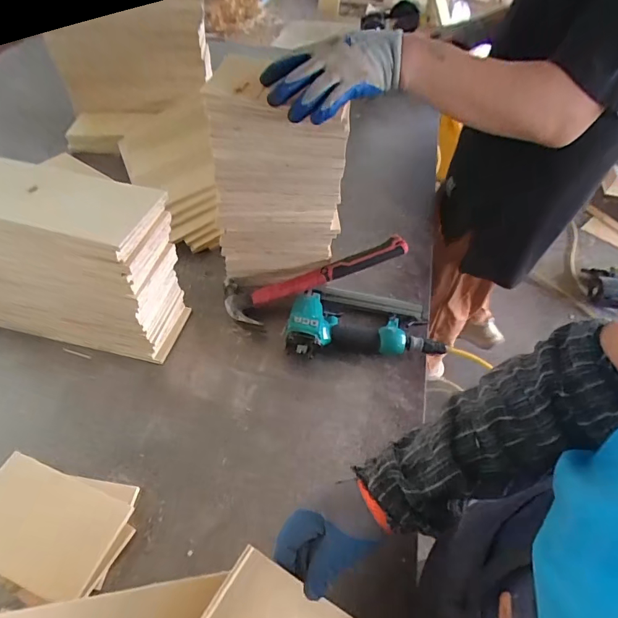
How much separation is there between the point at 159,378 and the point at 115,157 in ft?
2.272

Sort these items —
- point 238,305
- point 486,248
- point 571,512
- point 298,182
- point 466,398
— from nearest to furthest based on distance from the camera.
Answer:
point 571,512, point 466,398, point 298,182, point 238,305, point 486,248

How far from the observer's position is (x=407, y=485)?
413 mm

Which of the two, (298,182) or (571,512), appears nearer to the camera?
(571,512)

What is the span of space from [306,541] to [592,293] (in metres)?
1.897

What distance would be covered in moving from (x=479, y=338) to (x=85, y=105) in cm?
151.9

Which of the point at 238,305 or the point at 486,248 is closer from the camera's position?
the point at 238,305

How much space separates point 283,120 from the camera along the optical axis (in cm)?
55.8

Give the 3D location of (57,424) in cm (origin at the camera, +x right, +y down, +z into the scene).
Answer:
(-37.3, 17.0, 63.7)

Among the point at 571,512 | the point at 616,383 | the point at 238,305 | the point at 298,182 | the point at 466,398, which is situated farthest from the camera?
the point at 238,305

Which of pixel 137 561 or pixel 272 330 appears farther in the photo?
pixel 272 330

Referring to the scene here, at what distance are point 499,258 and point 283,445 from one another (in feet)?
2.281

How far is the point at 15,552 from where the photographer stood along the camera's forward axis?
496 millimetres

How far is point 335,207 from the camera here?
681mm

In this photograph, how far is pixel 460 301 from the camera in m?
1.205

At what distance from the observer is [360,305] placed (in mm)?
763

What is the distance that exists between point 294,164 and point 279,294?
228 millimetres

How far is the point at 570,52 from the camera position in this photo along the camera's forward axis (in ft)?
1.989

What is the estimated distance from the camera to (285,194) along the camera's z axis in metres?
0.654

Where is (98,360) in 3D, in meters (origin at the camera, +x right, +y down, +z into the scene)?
(-0.340, 0.083, 0.697)

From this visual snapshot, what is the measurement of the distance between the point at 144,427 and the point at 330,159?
1.551 feet

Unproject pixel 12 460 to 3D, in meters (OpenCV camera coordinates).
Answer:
(-0.384, 0.195, 0.557)

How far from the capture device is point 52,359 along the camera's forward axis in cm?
69.9
